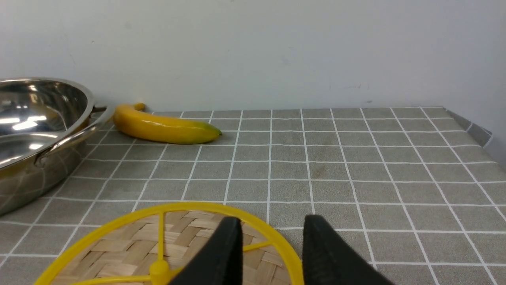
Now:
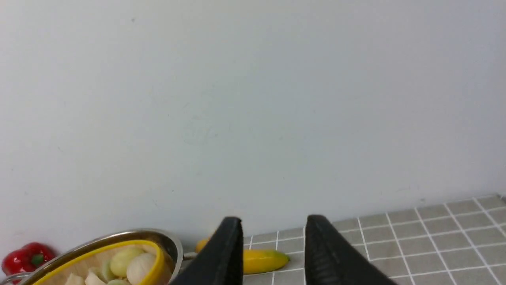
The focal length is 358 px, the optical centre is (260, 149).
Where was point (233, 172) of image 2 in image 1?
[171, 30]
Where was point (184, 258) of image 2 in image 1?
[94, 108]
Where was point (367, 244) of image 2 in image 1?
[305, 131]
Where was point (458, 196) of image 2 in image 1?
[406, 103]
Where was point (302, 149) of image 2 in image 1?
[256, 15]
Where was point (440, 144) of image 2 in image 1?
[405, 39]
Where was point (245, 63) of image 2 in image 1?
out of view
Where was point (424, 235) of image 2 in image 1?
[365, 131]
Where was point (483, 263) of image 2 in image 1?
[419, 160]
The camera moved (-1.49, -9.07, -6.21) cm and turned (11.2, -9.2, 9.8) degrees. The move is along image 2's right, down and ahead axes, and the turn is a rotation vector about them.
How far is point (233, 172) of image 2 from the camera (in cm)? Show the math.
Same point in image 1: (171, 30)
Lens distortion: small
With the camera's turn undone = (171, 30) rotated by (-11.2, 9.2, -9.8) degrees = (221, 117)
Parallax in y = 117 - 172 = -55 px
Pixels from centre = 117 - 149 = -32 px
Depth = (focal length · move down - pixels from centre · move ahead) / parallax = (358 · (-9.07) - (-32) · (-6.21)) / (-55) = (-3247.06 - 198.72) / (-55) = -3445.78 / (-55) = 62.7 cm
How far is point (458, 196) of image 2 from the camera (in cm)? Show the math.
Same point in image 1: (406, 103)
Lens distortion: small
With the camera's turn undone = (406, 103) rotated by (-11.2, 9.2, -9.8) degrees = (471, 141)
Parallax in y = 141 - 196 = -55 px
Pixels from centre = 141 - 149 = -8 px
Depth = (focal length · move down - pixels from centre · move ahead) / parallax = (358 · (-9.07) - (-8) · (-6.21)) / (-55) = (-3247.06 - 49.68) / (-55) = -3296.74 / (-55) = 59.9 cm
